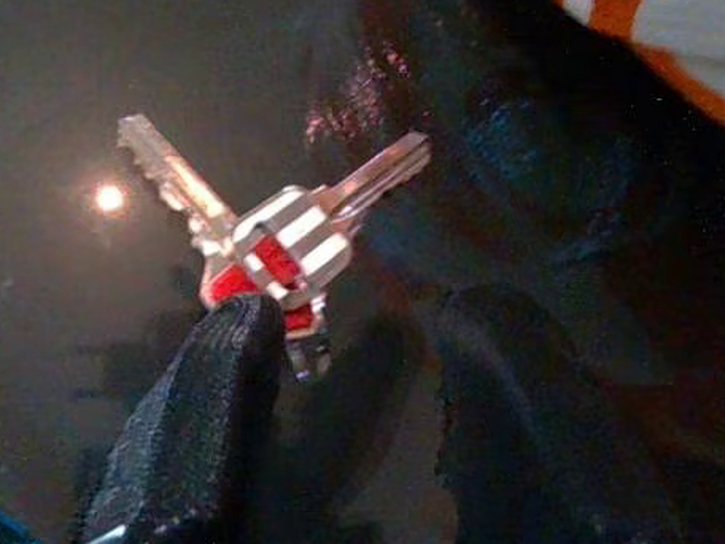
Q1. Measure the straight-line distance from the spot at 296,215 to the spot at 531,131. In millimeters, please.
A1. 58 mm

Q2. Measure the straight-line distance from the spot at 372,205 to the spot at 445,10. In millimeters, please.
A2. 52 mm

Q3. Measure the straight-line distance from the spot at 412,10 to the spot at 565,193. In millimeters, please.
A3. 53 mm

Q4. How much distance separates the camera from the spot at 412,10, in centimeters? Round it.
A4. 14 cm

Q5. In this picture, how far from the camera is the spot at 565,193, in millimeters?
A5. 143 mm

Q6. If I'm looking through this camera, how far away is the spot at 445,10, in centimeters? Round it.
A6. 14 cm

